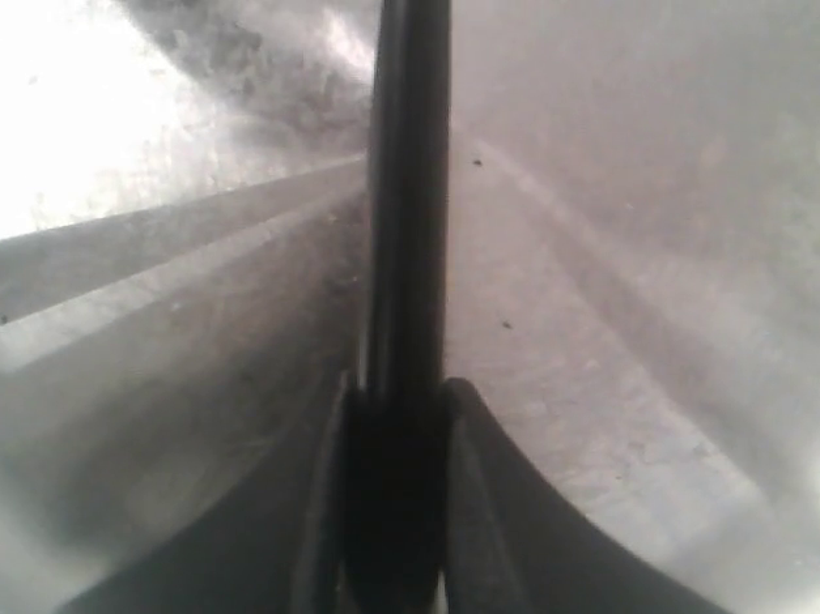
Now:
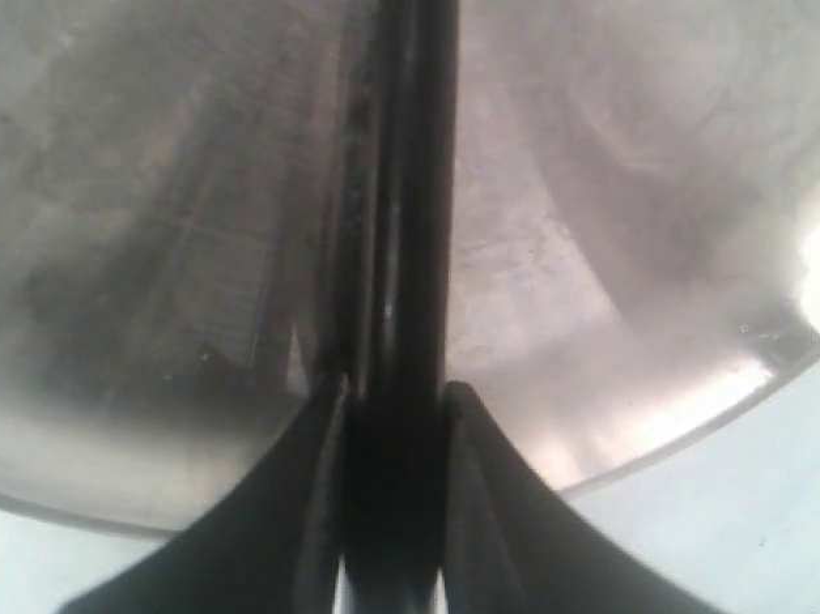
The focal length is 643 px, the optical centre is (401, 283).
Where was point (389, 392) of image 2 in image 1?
moved
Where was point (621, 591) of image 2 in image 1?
on the gripper
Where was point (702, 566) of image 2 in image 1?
out of view
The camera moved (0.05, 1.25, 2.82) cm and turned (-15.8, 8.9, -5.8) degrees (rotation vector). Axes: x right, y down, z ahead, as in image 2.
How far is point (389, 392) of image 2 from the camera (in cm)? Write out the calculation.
In image 1: it moved, so can't triangulate
Estimated depth ≈ 11.1 cm
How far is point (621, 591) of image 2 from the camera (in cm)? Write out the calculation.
In image 1: it moves with the camera, so can't triangulate
Estimated depth ≈ 6.2 cm
